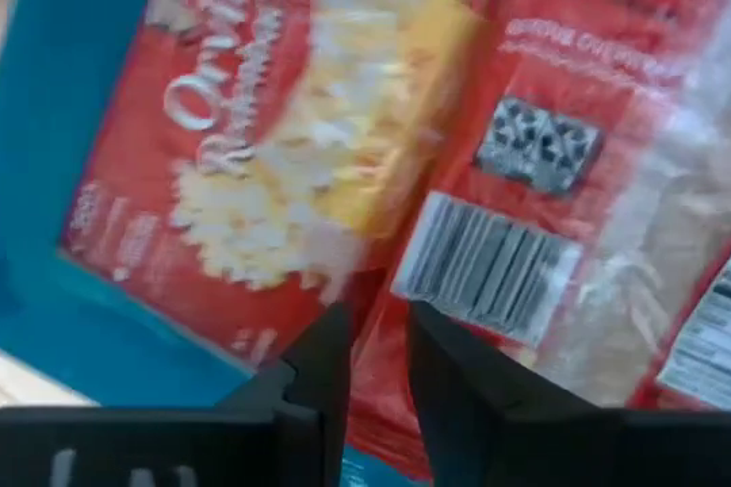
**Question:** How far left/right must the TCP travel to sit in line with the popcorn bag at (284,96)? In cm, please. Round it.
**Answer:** Left: 2 cm.

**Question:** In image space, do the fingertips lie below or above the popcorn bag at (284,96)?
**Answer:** Below.

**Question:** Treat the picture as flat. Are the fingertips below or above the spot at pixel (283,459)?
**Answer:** Above.

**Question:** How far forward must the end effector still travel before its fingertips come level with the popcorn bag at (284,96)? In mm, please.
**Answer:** 28 mm.

